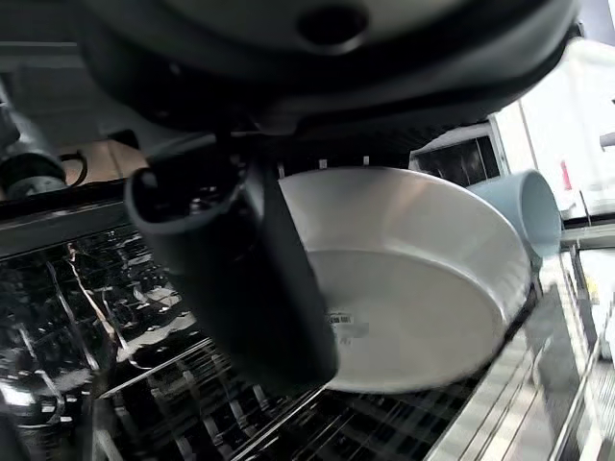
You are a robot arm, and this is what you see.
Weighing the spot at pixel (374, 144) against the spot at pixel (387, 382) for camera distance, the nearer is the spot at pixel (374, 144).
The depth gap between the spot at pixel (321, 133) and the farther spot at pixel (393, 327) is 4.8 cm.
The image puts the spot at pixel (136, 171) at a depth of 6.6 cm.
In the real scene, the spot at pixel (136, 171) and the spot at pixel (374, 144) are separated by 5.7 cm, point to point.
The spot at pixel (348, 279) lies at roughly 9.1 cm from the camera.
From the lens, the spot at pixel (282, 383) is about 9.0 cm away.
